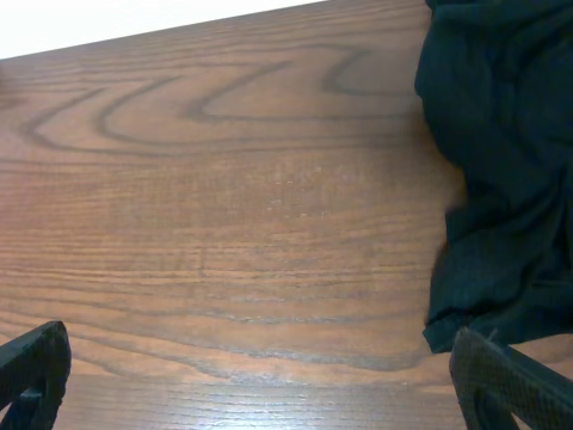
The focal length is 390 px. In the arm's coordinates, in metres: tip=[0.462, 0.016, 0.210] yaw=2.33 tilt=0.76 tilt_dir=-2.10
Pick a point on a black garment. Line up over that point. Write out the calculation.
Black garment: pixel (530, 83)
Spot straight below the gripper: (333, 339)
Error right in the image ~ 0.150 m
Error up in the image ~ 0.175 m
Image right, in the arm's axes = (cos(yaw), sin(yaw)) = (cos(2.33), sin(2.33)) = (-0.688, 0.725)
Image up, in the arm's axes = (-sin(yaw), cos(yaw)) = (-0.725, -0.688)
Move = error right * image right + error up * image up = 0.150 * (-0.688, 0.725) + 0.175 * (-0.725, -0.688) = (-0.230, -0.012) m
Target = tip + move = (0.462, 0.016) + (-0.230, -0.012) = (0.232, 0.004) m
Length of the move = sqrt((-0.230)**2 + (-0.012)**2) = 0.230 m
Lined up already (within 0.02 m)? 0.230 >= 0.02, so no
